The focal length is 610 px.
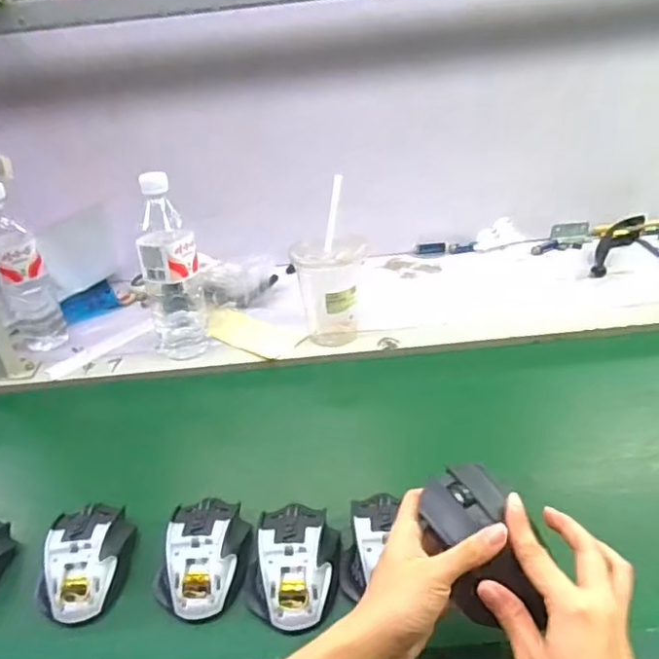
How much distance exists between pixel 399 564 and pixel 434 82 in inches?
29.61

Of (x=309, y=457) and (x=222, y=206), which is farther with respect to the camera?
(x=222, y=206)

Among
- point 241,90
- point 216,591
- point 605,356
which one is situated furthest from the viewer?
point 241,90

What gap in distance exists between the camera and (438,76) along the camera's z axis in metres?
0.93

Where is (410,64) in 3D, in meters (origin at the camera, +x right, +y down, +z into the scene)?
(0.114, -0.376, 0.920)

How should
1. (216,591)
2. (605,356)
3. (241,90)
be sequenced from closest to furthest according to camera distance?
(216,591) < (605,356) < (241,90)

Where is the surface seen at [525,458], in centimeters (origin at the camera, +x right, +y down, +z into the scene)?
(27.7, 18.5, 86.5)

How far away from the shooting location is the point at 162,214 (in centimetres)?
72.0

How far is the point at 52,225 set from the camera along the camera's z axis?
0.89 meters

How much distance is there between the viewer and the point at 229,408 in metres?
0.79

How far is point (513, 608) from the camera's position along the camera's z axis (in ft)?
1.22

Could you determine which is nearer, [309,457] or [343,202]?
[309,457]

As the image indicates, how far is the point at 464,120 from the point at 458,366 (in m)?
0.37

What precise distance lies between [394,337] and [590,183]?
0.43m

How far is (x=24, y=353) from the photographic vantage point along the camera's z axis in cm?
80.9

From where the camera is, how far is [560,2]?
2.877ft

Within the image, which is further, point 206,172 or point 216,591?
point 206,172

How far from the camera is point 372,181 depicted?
98.3 centimetres

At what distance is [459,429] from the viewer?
885mm

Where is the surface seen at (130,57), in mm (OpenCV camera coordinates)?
(-268, -362, 845)

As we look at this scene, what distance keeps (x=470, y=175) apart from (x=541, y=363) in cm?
32.4

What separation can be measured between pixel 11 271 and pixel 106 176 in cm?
22.1

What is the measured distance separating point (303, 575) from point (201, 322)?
411mm
